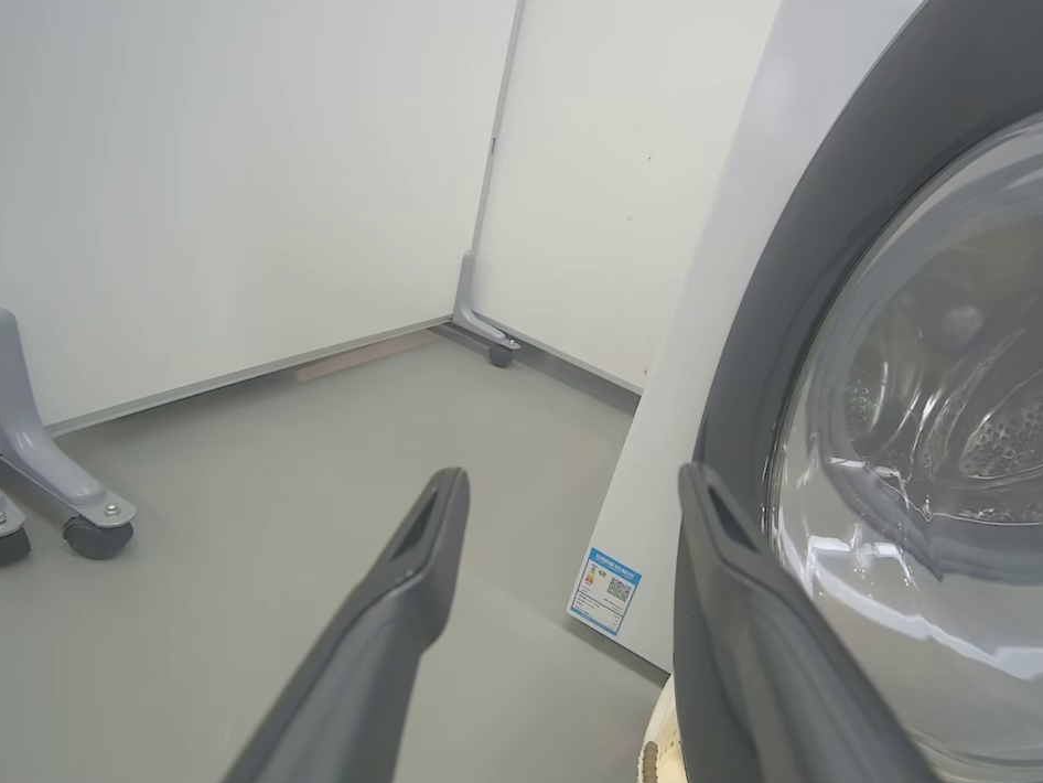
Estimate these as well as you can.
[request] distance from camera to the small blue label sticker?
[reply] It's 0.60 m away.
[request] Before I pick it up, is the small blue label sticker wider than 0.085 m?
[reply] nope
